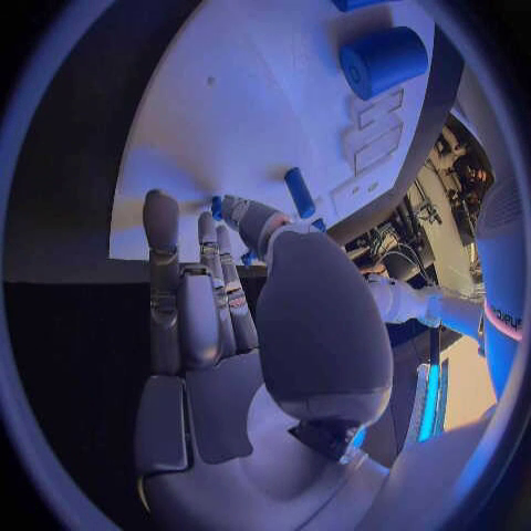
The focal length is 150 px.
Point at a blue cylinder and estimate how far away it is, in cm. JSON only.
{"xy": [304, 205], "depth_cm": 12.0}
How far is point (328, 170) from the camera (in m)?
0.16
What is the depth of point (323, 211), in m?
0.25
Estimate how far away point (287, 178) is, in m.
0.13
